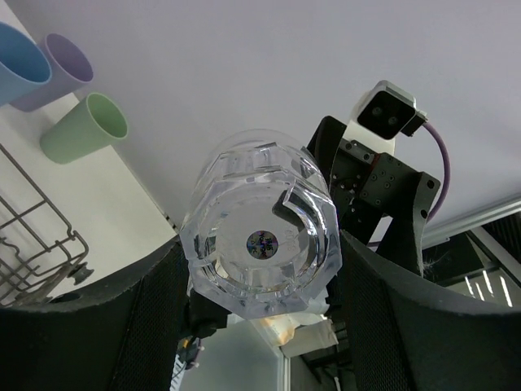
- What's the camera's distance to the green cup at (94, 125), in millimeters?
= 504
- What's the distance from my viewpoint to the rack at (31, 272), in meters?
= 0.437
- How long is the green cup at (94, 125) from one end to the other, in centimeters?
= 14.1
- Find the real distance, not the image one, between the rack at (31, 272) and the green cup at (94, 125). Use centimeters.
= 23.4
